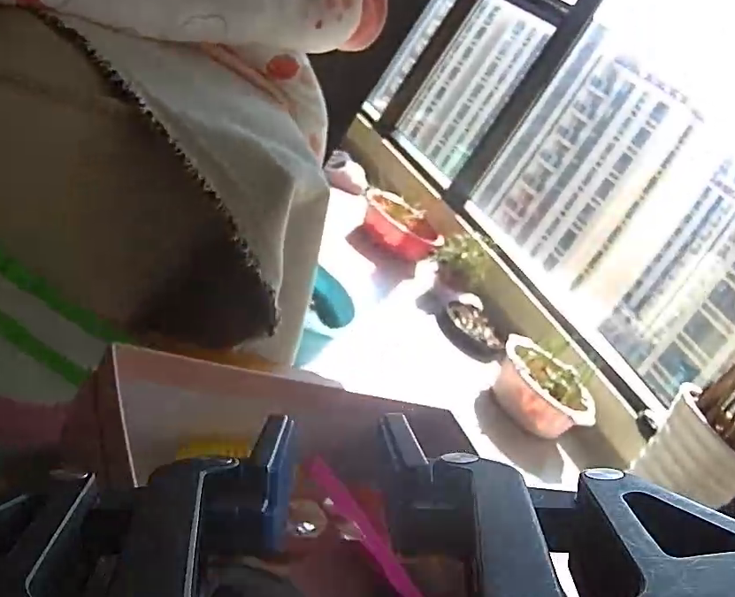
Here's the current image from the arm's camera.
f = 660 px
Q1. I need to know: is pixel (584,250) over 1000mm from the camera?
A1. yes

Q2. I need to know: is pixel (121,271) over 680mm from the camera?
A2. no

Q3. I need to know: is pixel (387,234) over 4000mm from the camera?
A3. no

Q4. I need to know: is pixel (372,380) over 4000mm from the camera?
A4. no

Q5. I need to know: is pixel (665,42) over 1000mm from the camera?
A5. yes

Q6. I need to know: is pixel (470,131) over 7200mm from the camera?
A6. no

